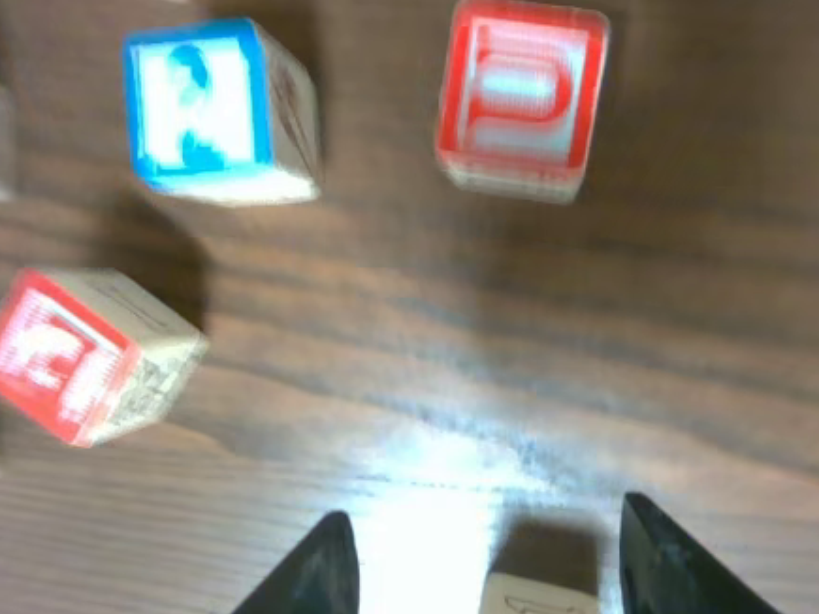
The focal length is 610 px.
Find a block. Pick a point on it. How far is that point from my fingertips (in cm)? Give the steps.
Where the fingertips would meet: pixel (468, 556), depth ≈ 9.5 cm
Block: pixel (89, 353), depth ≈ 13.3 cm
Ahead = object depth − fingertip depth = 13.3 − 9.5 = 3.8 cm
Right of the fingertips ≈ -8.3 cm
Down from the fingertips ≈ -3.0 cm
Straight-line distance = √(ahead² + right² + down²) = √(3.8² + (-8.3)² + (-3.0)²) = 9.6 cm
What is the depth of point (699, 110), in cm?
14.3
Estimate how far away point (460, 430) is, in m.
0.16
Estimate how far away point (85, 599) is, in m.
0.17
